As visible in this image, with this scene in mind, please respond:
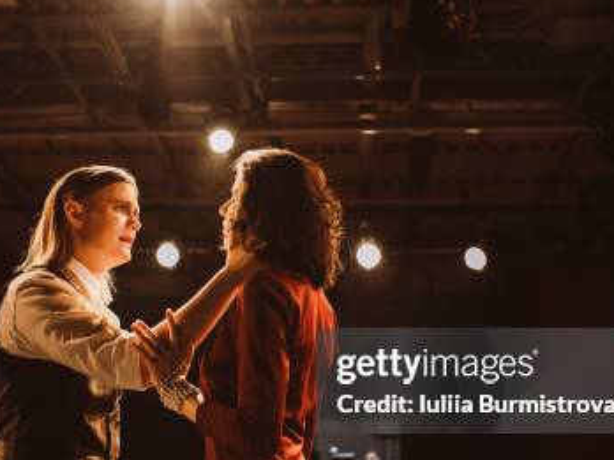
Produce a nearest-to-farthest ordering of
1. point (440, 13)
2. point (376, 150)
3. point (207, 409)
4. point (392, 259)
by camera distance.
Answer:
1. point (207, 409)
2. point (440, 13)
3. point (376, 150)
4. point (392, 259)

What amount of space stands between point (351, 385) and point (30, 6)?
19.7 ft

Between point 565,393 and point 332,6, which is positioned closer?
point 332,6

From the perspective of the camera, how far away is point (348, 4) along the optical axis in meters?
5.28

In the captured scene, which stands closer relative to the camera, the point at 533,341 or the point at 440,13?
the point at 440,13

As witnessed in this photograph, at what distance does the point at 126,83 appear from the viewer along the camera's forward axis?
19.6ft

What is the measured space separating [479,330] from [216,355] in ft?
29.9

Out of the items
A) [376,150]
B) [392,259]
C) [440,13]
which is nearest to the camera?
[440,13]

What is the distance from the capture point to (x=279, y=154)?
1769 millimetres

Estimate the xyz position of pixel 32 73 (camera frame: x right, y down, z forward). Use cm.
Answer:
(-188, -108, 614)

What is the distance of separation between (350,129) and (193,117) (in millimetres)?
1508

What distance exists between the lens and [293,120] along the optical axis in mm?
6823

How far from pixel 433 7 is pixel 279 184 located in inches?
121

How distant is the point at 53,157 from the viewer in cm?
819

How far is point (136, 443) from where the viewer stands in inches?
404

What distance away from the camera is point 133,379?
156 cm

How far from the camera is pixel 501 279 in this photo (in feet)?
35.1

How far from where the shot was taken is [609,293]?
9.49 meters

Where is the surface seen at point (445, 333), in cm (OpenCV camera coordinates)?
(157, 119, 1053)

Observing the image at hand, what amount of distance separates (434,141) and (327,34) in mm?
2043

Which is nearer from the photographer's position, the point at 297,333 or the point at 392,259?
the point at 297,333

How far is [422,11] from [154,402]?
7035 mm

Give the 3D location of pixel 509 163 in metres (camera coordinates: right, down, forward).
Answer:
(1.82, -0.60, 8.48)
